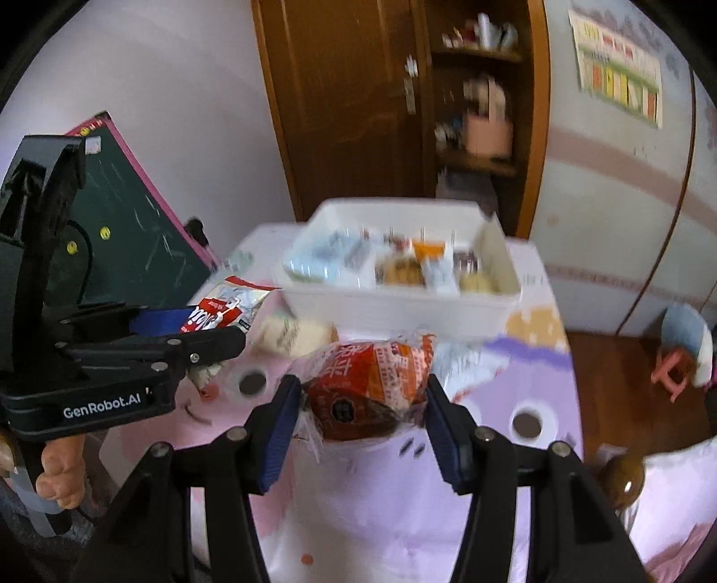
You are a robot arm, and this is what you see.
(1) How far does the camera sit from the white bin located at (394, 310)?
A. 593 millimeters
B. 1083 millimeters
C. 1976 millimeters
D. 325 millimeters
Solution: D.
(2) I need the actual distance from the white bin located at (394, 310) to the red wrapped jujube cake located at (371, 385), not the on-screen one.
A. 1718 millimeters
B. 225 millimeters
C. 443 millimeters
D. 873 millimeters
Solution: B.
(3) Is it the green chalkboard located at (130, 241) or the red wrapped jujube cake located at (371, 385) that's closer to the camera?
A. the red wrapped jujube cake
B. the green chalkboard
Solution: A.
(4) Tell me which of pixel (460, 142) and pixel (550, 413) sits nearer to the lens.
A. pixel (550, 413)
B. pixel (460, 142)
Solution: A.
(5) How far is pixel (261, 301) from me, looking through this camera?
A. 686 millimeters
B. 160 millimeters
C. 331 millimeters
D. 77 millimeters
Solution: B.
